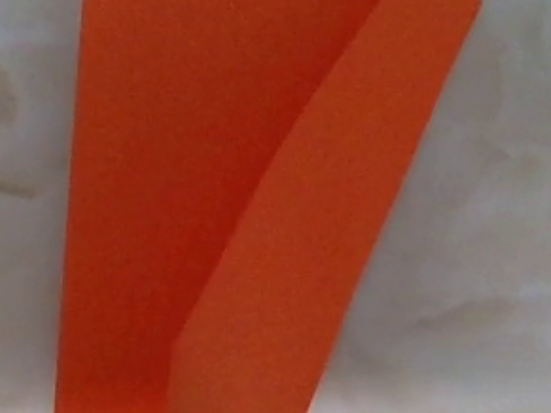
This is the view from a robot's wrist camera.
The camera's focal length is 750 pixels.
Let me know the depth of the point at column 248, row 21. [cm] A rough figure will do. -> Approximately 14 cm.
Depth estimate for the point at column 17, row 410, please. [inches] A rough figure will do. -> Approximately 5 in.
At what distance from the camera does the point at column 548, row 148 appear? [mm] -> Approximately 159 mm.
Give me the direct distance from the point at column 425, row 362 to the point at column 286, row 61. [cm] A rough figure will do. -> Approximately 7 cm.
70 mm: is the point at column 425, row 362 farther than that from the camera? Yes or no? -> Yes.
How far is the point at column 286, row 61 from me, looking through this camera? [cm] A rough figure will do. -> Approximately 14 cm.
